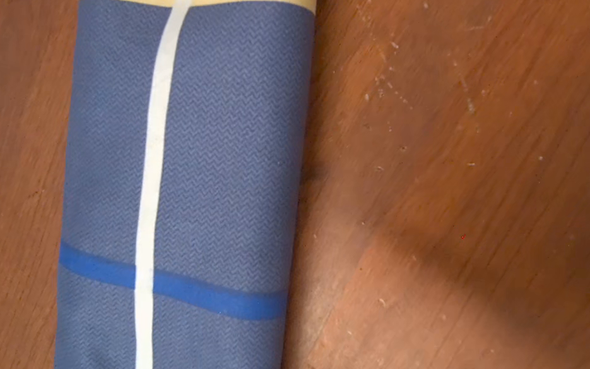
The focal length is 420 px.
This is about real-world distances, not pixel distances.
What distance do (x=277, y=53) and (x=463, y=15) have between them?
0.07m

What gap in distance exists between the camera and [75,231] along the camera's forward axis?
179 mm

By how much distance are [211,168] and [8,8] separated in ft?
0.53

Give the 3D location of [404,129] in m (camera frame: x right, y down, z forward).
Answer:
(0.041, -0.020, 0.158)

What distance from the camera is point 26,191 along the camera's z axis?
22.7cm

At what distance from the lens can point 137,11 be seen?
0.16 metres

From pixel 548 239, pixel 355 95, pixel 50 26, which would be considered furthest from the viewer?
pixel 50 26

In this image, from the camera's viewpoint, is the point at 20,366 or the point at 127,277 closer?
the point at 127,277

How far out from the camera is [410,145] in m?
0.16

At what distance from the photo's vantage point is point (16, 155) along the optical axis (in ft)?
0.75

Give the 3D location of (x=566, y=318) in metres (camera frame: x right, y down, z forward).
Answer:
(0.092, 0.042, 0.142)

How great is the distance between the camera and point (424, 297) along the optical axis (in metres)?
0.16

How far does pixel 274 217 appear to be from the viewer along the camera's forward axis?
15.5 centimetres

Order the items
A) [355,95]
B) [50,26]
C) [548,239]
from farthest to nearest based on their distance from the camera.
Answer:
[50,26]
[355,95]
[548,239]

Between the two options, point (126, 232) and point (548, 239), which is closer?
point (548, 239)

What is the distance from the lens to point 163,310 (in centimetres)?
17.0

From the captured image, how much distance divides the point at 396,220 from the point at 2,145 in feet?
0.69

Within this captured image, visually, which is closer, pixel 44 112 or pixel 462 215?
pixel 462 215

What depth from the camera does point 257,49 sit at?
14.9cm

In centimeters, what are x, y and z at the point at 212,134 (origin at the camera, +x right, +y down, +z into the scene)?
(-3.0, -1.7, 15.5)

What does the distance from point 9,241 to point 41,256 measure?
2.5cm

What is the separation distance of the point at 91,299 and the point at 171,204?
54 millimetres

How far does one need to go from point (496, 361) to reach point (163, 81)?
15.4 cm
